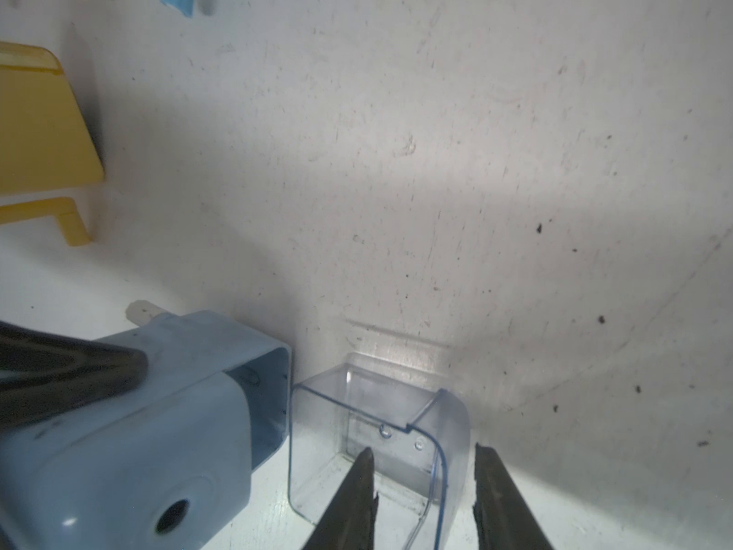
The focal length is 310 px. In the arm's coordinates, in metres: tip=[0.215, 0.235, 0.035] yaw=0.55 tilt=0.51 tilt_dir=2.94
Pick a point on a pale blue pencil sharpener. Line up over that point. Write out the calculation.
Pale blue pencil sharpener: at (129, 472)
Going straight down, the gripper lands at: (431, 429)
Offset right in the image ~ -0.067 m
Offset up in the image ~ 0.004 m
Image right, in the arm's axes = (cos(yaw), sin(yaw)) = (cos(0.55), sin(0.55)) = (0.853, 0.523)
Image up, in the arm's axes = (-sin(yaw), cos(yaw)) = (-0.523, 0.853)
Move = offset right * image right + offset up * image up = -0.067 * (0.853, 0.523) + 0.004 * (-0.523, 0.853) = (-0.059, -0.032) m
New position = tip + move = (0.215, 0.235) + (-0.059, -0.032) = (0.156, 0.203) m
Distance to move = sqrt((-0.059)**2 + (-0.032)**2) = 0.067 m
Lined up before the move (within 0.02 m)? 0.067 >= 0.02, so no
